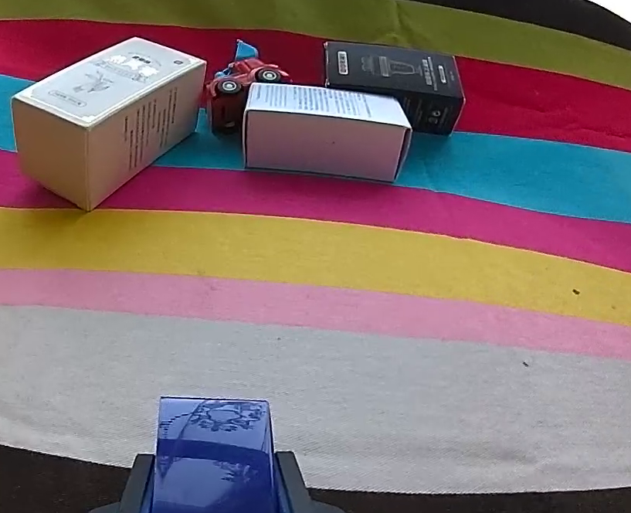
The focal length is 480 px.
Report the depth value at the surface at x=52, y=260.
0.188 m
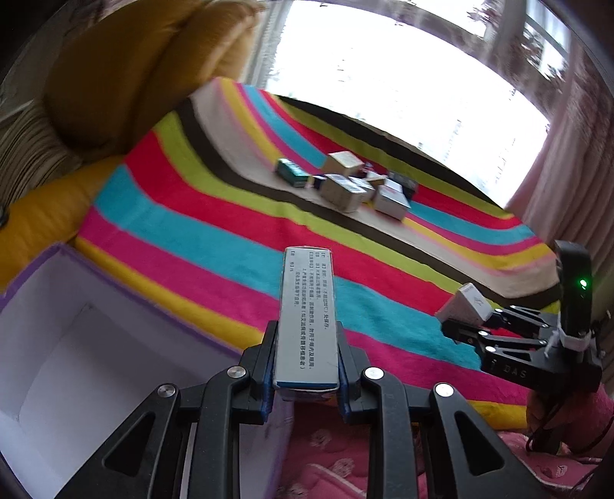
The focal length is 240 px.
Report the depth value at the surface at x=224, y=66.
0.363 m
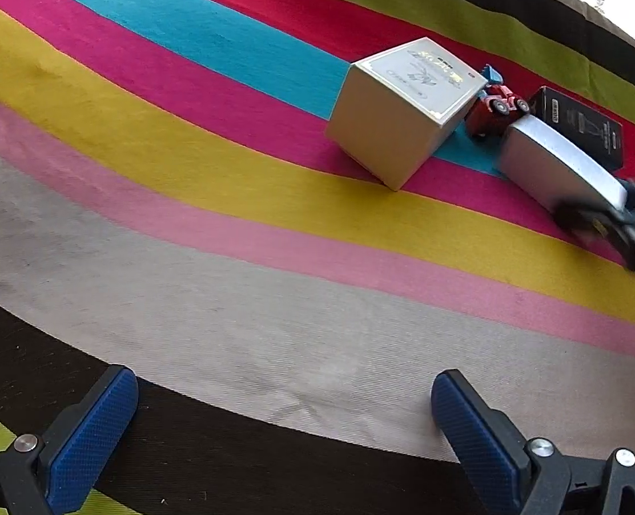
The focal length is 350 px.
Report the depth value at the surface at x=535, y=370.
0.127 m
